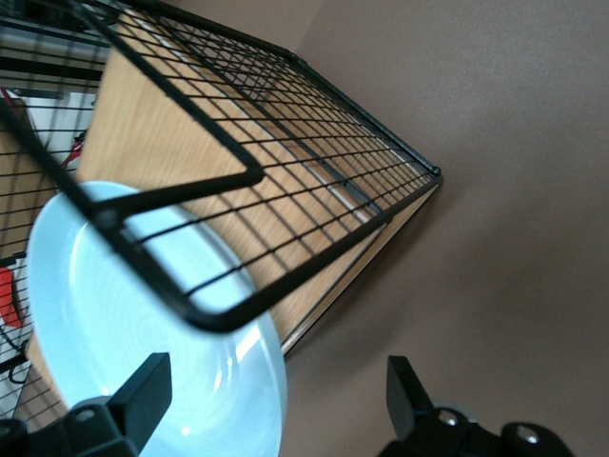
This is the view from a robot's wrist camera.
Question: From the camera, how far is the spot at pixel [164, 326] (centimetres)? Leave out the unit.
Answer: 20.1

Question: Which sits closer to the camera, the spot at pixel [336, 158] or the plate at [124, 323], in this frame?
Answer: spot at pixel [336, 158]

